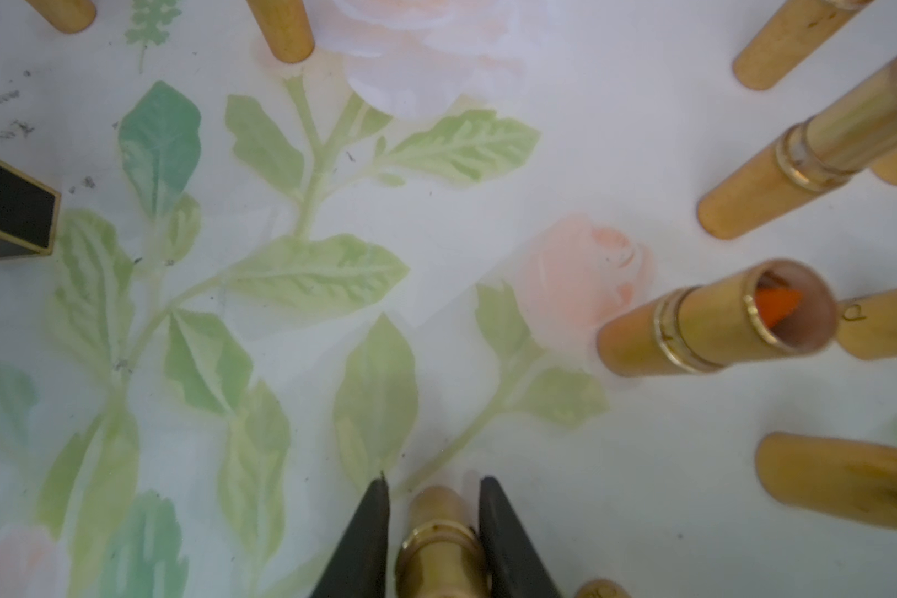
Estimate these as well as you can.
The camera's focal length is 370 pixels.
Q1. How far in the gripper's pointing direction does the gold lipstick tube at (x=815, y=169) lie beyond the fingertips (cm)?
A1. 3.7 centimetres.

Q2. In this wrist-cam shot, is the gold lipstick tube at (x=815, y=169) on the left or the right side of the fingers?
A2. Right.

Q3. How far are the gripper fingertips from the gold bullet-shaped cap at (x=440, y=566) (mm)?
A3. 30 millimetres.

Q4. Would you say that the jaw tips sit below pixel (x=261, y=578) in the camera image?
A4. No.

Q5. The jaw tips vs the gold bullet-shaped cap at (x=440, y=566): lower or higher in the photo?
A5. Higher.

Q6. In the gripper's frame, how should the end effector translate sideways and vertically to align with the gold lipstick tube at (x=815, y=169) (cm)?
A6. Right 9.9 centimetres, then up 6.9 centimetres.

